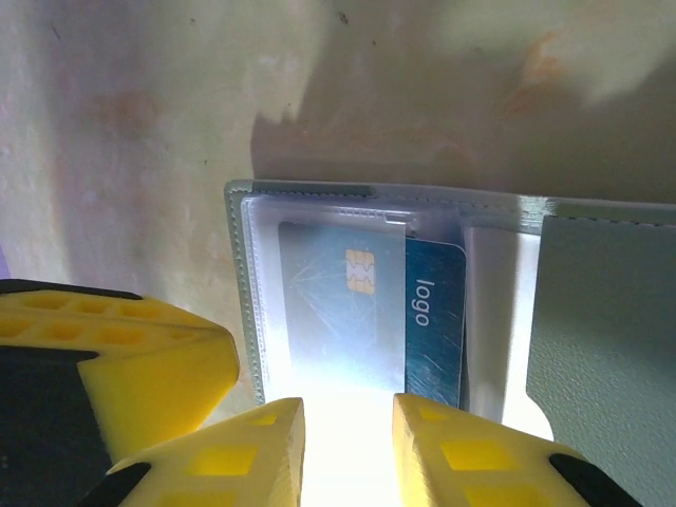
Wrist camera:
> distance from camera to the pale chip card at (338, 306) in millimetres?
115 mm
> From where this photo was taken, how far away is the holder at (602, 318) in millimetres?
74 mm
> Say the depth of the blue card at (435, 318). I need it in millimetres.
95 mm
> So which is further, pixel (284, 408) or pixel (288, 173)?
Pixel (288, 173)
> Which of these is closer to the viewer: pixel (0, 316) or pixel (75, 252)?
Pixel (0, 316)
